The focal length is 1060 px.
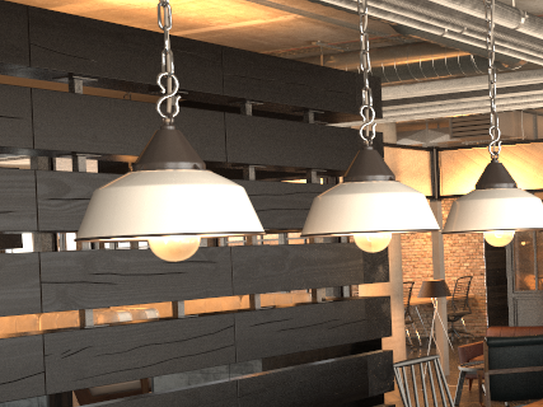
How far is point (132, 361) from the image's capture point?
6.00 m

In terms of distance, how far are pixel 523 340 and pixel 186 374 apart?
309cm

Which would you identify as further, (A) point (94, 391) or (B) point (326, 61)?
(B) point (326, 61)

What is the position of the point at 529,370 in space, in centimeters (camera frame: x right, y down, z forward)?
(199, 135, 838)

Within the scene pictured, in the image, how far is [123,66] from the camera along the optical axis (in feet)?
20.0

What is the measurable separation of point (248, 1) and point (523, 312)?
7.36 m

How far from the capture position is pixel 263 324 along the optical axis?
671 centimetres

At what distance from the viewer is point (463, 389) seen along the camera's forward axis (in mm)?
11271

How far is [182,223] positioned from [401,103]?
673 centimetres

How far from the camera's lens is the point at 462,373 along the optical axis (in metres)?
10.2

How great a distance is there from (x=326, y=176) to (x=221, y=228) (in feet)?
18.5

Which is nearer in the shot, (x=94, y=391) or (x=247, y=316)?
(x=94, y=391)

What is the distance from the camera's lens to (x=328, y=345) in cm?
714

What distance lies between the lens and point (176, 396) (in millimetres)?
6189

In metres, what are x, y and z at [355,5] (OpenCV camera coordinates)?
(0.41, -0.98, 5.46)

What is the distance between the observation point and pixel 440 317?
1272 cm

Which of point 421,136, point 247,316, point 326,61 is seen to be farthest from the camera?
point 421,136

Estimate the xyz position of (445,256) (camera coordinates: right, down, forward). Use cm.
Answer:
(286, 89, 1833)

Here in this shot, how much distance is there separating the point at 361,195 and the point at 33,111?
3208 millimetres

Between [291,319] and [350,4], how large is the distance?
226cm

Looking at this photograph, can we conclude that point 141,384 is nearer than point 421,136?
Yes

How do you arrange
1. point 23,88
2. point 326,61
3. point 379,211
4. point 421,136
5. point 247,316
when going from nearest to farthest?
point 379,211
point 23,88
point 247,316
point 326,61
point 421,136

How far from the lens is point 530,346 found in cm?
841
